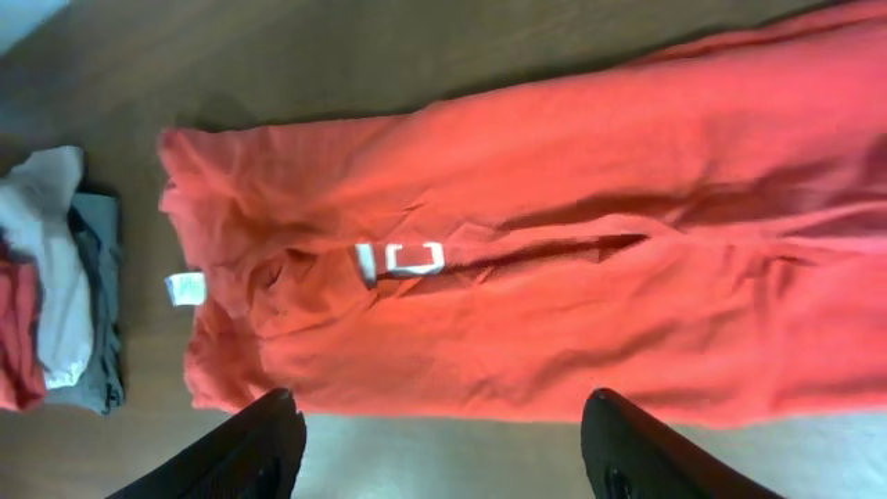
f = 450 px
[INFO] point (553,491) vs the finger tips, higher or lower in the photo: lower
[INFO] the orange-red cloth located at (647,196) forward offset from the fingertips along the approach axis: 19.4 centimetres
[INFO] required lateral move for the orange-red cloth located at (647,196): right
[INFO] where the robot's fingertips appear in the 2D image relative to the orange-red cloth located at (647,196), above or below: below
